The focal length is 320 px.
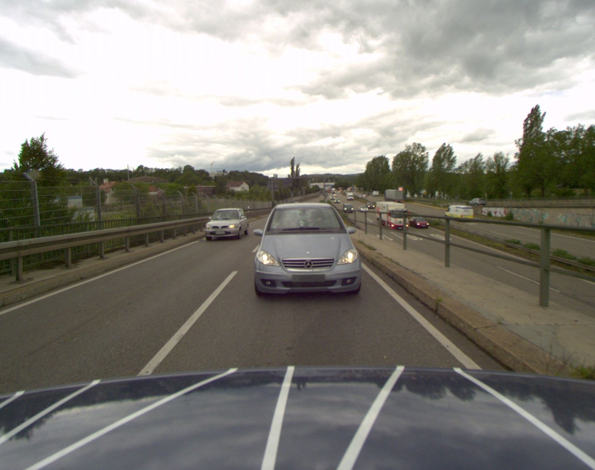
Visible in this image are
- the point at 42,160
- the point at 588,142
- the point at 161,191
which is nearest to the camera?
the point at 42,160

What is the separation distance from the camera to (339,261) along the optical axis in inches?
211

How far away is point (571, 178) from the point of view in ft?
159

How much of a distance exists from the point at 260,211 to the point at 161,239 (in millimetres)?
28211

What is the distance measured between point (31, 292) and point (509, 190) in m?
93.1

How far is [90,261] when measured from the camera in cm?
921

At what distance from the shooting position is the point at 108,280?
24.9 ft

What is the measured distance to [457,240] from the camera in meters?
36.2

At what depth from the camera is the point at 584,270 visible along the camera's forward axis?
23261mm

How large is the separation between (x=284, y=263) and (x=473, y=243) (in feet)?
114

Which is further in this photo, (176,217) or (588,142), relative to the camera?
(588,142)

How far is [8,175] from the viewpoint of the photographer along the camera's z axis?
9885 mm

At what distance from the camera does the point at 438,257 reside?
28.5m

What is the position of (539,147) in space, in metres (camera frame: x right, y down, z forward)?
(42.49, -15.62, 56.92)

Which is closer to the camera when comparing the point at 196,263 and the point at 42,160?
the point at 196,263

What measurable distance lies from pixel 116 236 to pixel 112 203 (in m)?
2.16

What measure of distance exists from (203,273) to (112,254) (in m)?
4.35

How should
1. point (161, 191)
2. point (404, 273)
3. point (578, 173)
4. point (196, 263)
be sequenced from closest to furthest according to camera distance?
point (404, 273)
point (196, 263)
point (161, 191)
point (578, 173)

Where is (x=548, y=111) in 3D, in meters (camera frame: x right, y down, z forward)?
(50.60, -25.12, 64.74)

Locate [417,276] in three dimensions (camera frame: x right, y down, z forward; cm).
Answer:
(233, 79, 654)

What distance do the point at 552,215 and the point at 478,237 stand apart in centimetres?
1804

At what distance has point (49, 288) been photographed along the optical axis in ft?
21.0
